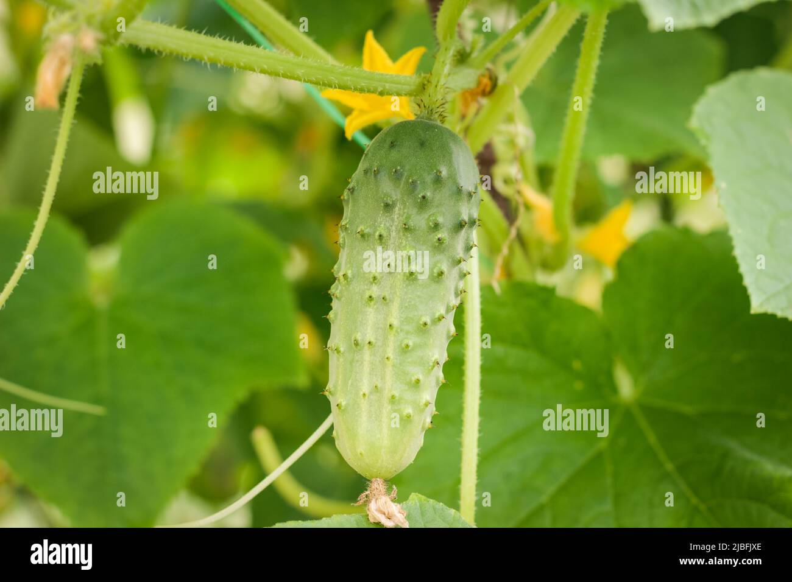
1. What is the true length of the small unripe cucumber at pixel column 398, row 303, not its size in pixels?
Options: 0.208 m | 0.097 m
0.097 m
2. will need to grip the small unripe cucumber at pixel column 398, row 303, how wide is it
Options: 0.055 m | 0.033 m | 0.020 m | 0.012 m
0.033 m
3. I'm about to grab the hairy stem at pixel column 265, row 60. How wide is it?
0.006 m
